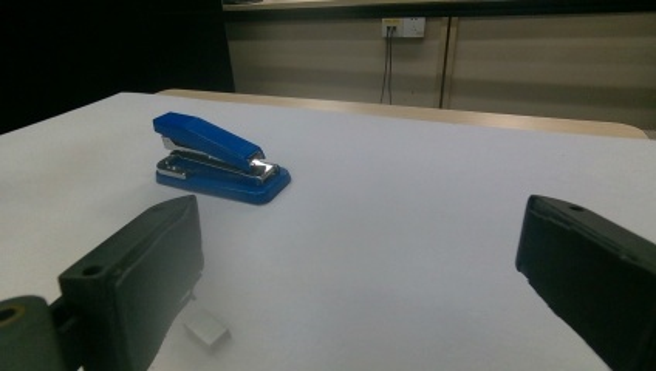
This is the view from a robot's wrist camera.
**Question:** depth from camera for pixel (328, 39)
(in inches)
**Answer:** About 58.3 inches.

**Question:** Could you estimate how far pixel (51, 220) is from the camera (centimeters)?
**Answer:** 28.7 centimeters or so.

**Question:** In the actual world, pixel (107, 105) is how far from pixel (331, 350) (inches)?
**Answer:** Estimated: 22.7 inches.

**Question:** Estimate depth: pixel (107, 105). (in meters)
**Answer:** Estimated at 0.557 meters.

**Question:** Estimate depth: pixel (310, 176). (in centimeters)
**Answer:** It's 31.5 centimeters away.

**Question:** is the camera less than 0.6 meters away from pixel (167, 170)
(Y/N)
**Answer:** Y.

